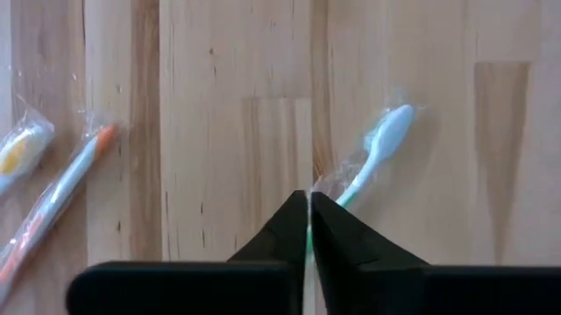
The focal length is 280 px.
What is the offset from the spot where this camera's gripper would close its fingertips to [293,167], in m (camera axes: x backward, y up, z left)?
(-0.054, 0.015, 0.004)

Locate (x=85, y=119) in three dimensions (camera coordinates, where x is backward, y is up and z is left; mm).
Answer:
(-164, 24, 115)

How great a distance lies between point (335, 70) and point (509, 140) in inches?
4.29

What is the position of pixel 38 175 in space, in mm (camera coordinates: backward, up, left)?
(-164, -9, 142)

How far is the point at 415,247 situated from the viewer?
162 millimetres

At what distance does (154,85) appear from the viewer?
0.540ft

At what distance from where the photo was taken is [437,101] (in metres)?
0.163

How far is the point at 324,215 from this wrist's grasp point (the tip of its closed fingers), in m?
0.026

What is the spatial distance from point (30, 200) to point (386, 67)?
0.221 meters

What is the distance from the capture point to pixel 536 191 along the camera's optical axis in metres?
0.162

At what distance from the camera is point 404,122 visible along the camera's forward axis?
6.35 inches

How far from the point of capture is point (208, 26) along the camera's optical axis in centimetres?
16.5

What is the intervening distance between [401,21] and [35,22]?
0.705 ft

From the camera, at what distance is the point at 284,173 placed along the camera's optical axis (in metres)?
0.163

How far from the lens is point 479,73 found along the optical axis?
164 mm

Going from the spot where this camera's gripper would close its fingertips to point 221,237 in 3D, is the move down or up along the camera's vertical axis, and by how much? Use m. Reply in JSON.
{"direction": "down", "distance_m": 0.026}

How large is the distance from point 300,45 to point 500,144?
13.0 cm

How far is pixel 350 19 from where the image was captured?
165 millimetres

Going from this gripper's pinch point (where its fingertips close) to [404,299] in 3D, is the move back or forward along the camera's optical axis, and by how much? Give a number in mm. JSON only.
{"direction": "back", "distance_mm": 70}

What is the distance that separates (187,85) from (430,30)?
14.6 centimetres

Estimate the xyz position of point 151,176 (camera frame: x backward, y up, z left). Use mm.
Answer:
(-164, -10, 76)

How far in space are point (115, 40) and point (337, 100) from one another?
13.4cm
